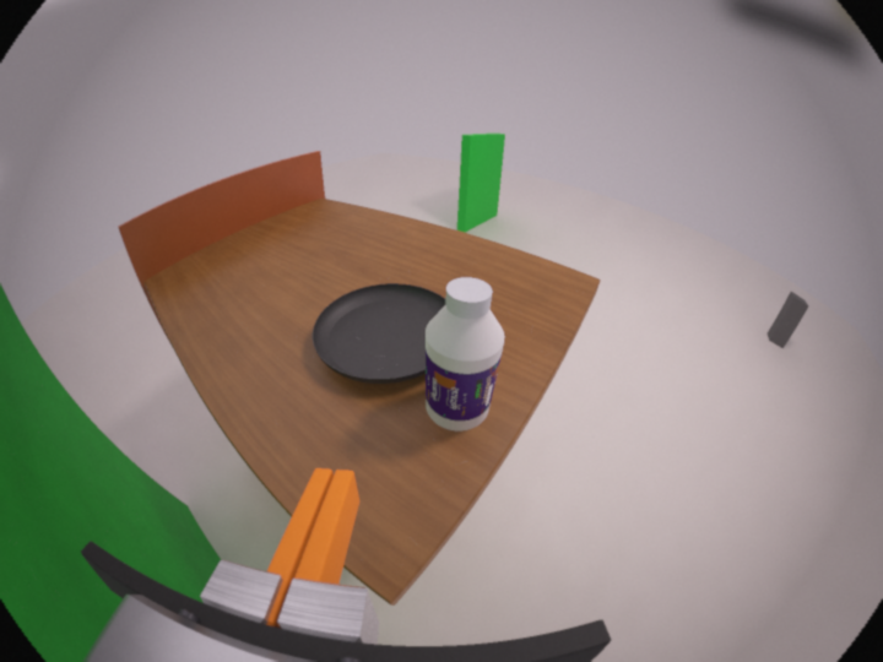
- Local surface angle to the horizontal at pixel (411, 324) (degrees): 0°
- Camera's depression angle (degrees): 40°
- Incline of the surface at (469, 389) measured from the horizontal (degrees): 90°
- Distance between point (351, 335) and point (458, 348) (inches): 7.0in
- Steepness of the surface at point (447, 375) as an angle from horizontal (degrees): 90°
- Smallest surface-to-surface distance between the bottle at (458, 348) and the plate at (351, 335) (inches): 0.3in
